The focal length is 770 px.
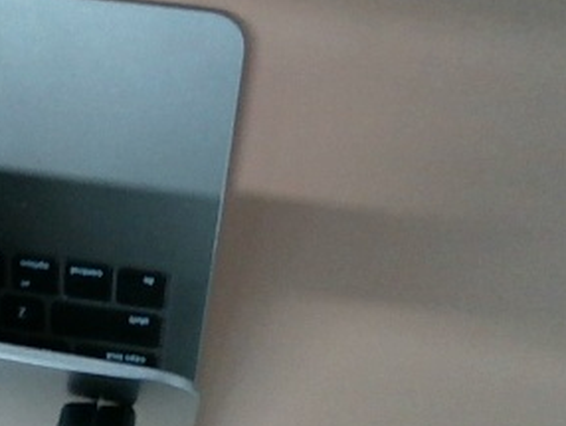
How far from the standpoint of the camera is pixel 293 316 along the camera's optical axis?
0.28 m

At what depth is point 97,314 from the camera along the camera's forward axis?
273mm

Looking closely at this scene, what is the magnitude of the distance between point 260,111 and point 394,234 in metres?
0.06

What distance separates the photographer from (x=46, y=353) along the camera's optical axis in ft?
0.53

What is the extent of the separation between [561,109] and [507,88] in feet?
0.06

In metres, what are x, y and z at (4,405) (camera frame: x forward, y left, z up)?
(0.168, 0.063, -0.044)

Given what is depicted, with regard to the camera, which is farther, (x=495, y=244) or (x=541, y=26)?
(x=495, y=244)

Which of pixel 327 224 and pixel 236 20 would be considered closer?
pixel 236 20

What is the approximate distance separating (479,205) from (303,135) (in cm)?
6.2

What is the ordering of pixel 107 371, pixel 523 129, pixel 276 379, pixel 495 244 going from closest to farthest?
pixel 107 371
pixel 523 129
pixel 495 244
pixel 276 379

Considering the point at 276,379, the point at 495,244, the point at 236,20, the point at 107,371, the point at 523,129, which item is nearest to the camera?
the point at 107,371

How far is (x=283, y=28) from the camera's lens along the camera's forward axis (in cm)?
22.8

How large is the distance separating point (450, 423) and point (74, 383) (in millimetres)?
187

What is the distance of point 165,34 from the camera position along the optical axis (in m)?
0.22

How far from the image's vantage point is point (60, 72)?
0.23 m

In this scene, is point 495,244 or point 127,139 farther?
point 495,244

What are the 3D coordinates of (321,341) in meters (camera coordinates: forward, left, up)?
(0.290, -0.013, -0.047)

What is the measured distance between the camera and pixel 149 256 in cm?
26.1

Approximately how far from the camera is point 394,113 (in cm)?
24.3

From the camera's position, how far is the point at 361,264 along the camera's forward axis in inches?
10.73

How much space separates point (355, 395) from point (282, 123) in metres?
0.12

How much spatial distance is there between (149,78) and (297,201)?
66 millimetres

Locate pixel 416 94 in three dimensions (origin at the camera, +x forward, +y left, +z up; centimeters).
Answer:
(24.0, -3.9, 3.6)
